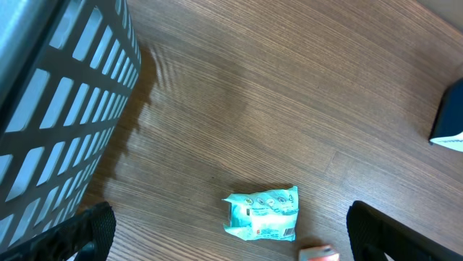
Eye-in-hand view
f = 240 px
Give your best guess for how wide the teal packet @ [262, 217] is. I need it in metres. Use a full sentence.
The true width of the teal packet @ [262, 217] is 0.062 m.
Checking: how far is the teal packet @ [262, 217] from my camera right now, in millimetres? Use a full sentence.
From the viewpoint of this photo, the teal packet @ [262, 217] is 314 mm away.
